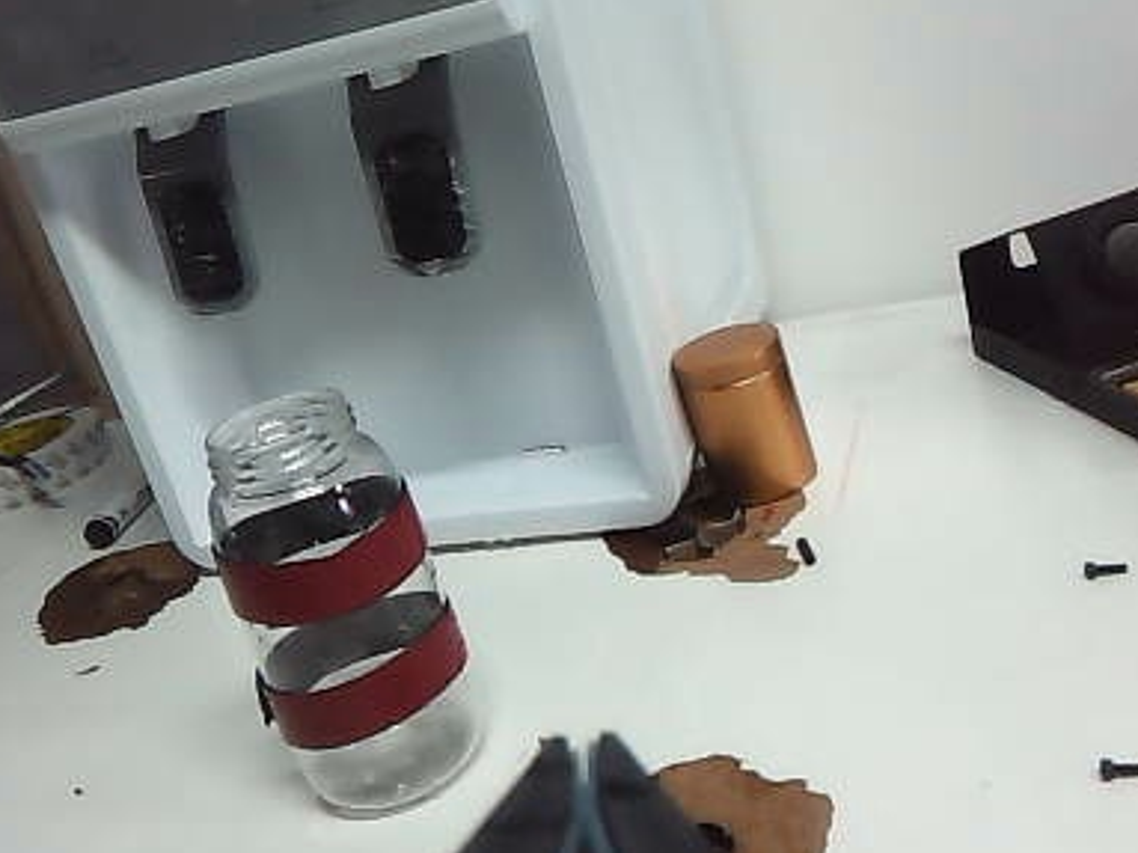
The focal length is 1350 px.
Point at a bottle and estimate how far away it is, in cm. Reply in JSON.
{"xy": [319, 539], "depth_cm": 39.6}
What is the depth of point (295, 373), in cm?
63.8
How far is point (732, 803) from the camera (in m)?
0.389
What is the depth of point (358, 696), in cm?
40.7
